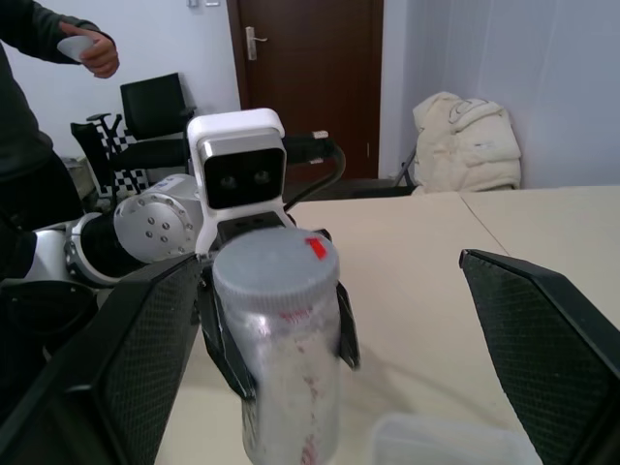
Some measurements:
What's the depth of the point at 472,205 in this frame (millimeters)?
680 mm
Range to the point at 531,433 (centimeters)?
7.3 cm
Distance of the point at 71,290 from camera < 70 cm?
Yes
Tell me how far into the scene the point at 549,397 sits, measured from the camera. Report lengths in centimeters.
6.7 cm
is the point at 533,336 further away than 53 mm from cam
Yes
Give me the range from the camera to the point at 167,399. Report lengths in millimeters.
76 mm
